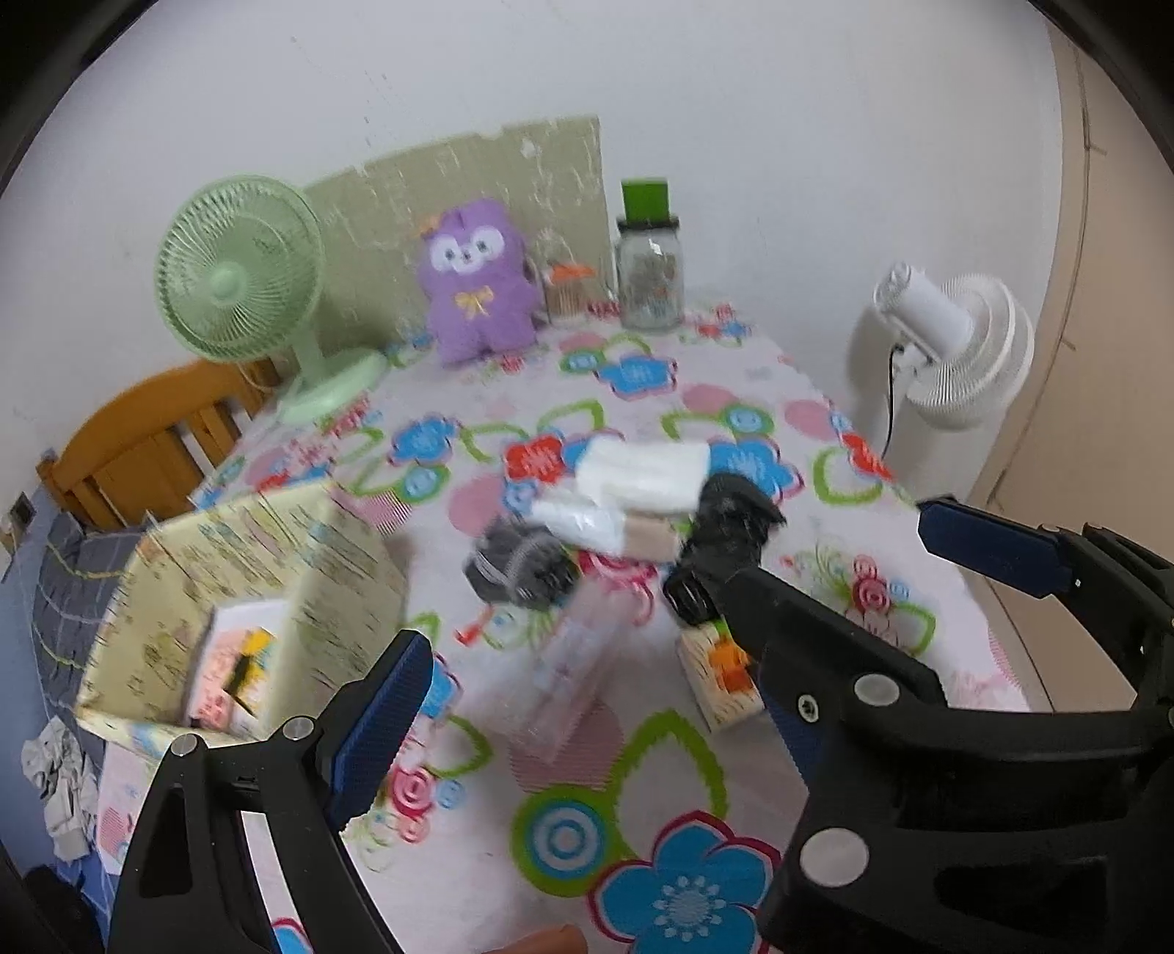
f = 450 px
A tool is carried from the purple plush toy straight over to the green fan at pixel (243,272). Does it head right or left in the picture?
left
To crop the green fan at pixel (243,272) out of this picture while leaving the pink-wrapped pack at pixel (566,676) in, which edge, left or right, should the crop come from?
left
Would it be a mistake to say the grey-black roll is smaller than the purple plush toy?
no
Which way, left or right in the camera view, would the small tissue pack at pixel (723,672) need to slide to close the horizontal gap with the grey-black roll?
left
